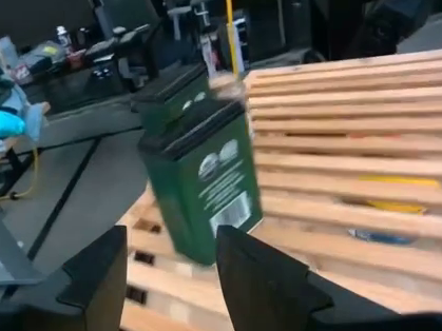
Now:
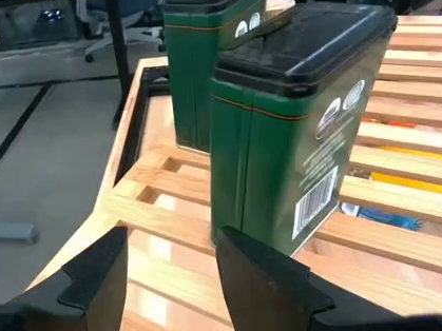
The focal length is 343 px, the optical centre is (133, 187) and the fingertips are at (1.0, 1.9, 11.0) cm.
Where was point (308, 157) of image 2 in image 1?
[203, 191]
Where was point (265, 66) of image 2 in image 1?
[159, 145]
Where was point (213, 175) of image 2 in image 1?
[162, 208]
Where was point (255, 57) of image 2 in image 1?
[156, 140]
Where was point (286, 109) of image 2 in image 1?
[171, 167]
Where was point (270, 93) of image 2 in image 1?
[161, 159]
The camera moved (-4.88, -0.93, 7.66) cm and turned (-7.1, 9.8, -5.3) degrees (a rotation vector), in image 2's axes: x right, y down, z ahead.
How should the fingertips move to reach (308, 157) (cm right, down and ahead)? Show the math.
Same point in image 1: (203, 191)
Lens distortion: small
With the camera's turn undone = (203, 191) rotated by (7.1, -9.8, 5.3) degrees = (145, 152)
Shift in x = 145 - 308 = -163 px
Pixels from centre = 145 - 133 = 12 px
Depth = (focal length * move right - pixels from centre * move ahead) / shift = (343 * (-4.88) - 12 * 7.66) / (-163) = (-1673.84 - 91.92) / (-163) = -1765.76 / (-163) = 10.8 cm
Right of the camera = (x - centre x) * depth / focal length = (308 - 133) * 10.8 / 343 = 5.5 cm
Down from the camera = (y - centre y) * depth / focal length = (157 - 187) * 10.8 / 343 = -0.9 cm
From the fingertips = (right, down, depth) - fingertips = (5.5, -0.9, 10.8) - (1.0, 1.9, 11.0) = (4.5, -2.8, -0.2) cm
Would the fingertips close on that exact spot? no
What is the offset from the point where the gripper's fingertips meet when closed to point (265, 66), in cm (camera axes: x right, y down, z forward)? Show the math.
Same point in image 1: (159, 145)
Lens distortion: small
With the camera's turn undone = (159, 145) rotated by (7.1, -9.8, 5.3) degrees = (106, 101)
Shift in x = 106 - 265 = -159 px
Pixels from centre = 106 - 133 = -27 px
Depth = (focal length * move right - pixels from centre * move ahead) / shift = (343 * (-4.88) - (-27) * 7.66) / (-159) = (-1673.84 - (-206.82)) / (-159) = -1467.02 / (-159) = 9.2 cm
Right of the camera = (x - centre x) * depth / focal length = (265 - 133) * 9.2 / 343 = 3.5 cm
Down from the camera = (y - centre y) * depth / focal length = (66 - 187) * 9.2 / 343 = -3.2 cm
From the fingertips = (right, down, depth) - fingertips = (3.5, -3.2, 9.2) - (1.0, 1.9, 11.0) = (2.5, -5.1, -1.8) cm
Would the fingertips close on that exact spot? no
